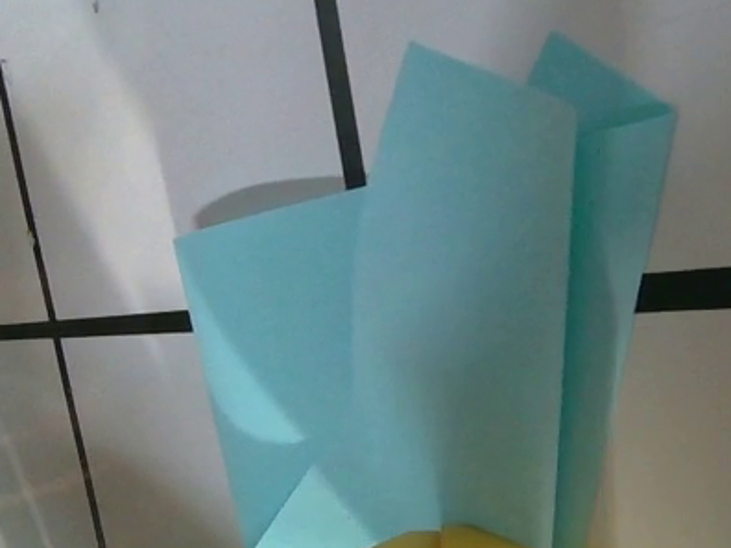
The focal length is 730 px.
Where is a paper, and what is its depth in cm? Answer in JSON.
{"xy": [414, 336], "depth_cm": 8.7}
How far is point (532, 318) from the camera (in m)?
0.078
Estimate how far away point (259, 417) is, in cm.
11.4
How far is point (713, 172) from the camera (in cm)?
6.7
